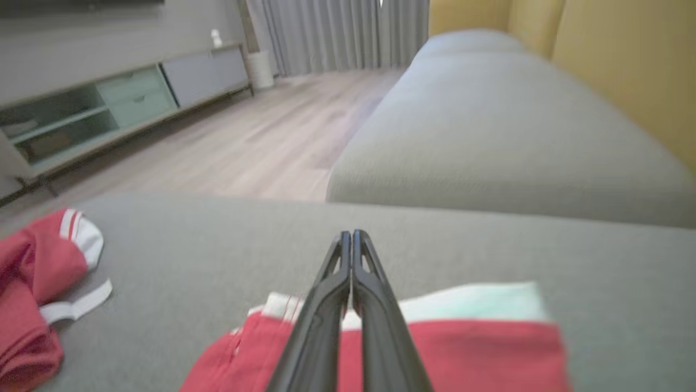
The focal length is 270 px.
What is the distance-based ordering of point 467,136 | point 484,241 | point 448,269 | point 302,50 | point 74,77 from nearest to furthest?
point 448,269, point 484,241, point 467,136, point 74,77, point 302,50

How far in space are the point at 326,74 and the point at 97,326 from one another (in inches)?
139.30

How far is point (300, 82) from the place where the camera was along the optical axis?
3.04m

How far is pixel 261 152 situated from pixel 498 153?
52.23 inches

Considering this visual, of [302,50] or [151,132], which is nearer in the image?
[151,132]

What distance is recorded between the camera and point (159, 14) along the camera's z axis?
2.08m

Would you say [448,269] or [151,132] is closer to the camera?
[448,269]

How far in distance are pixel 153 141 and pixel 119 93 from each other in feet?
1.34

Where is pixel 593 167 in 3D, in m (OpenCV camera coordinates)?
(0.338, -0.070, 0.360)

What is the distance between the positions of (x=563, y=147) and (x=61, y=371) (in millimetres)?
606

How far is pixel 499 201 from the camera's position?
0.39 metres

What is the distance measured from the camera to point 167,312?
20.6cm

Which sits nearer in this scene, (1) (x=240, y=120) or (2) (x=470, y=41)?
(2) (x=470, y=41)

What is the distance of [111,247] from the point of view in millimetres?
295

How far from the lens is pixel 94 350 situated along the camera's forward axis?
7.33 inches

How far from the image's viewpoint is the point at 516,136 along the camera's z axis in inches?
16.81

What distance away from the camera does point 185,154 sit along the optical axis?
162.8 centimetres

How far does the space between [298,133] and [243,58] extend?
4.918 ft

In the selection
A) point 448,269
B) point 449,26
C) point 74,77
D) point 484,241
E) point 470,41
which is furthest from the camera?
point 449,26

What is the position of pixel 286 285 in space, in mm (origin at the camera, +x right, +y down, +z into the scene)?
(-50, 53, 215)

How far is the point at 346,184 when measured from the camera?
18.61 inches

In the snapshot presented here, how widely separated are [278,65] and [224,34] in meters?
0.87

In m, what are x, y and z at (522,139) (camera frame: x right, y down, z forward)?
(0.275, -0.124, 0.419)
